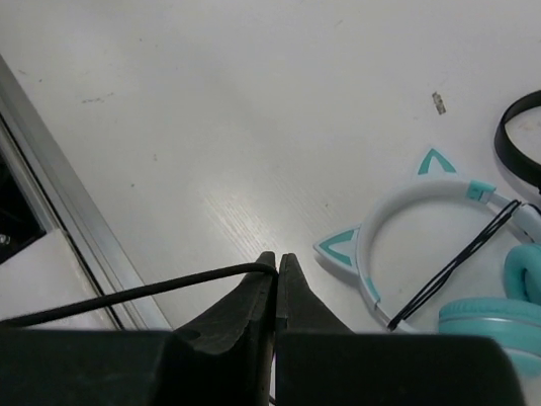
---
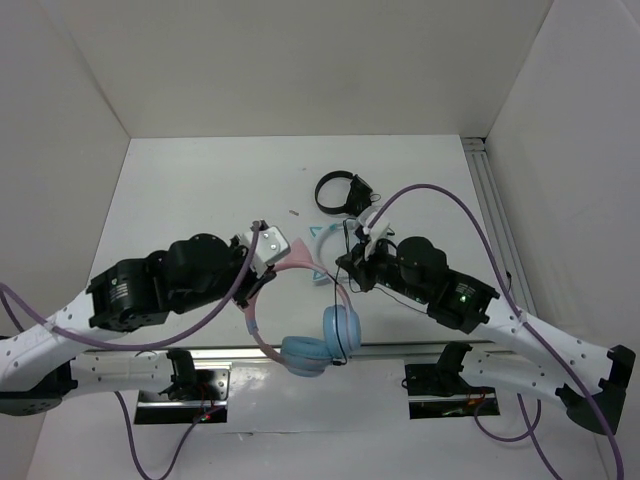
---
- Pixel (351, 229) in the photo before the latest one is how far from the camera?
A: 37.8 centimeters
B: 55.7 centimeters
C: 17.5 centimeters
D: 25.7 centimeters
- A
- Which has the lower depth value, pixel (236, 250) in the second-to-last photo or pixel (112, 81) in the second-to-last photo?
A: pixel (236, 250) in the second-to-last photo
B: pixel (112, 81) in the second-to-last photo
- A
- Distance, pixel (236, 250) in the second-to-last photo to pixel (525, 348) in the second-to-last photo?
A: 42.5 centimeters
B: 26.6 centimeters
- B
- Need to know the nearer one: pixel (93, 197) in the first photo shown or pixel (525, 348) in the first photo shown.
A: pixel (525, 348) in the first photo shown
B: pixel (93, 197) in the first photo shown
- A
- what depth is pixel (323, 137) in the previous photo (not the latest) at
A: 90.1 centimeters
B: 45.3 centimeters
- B
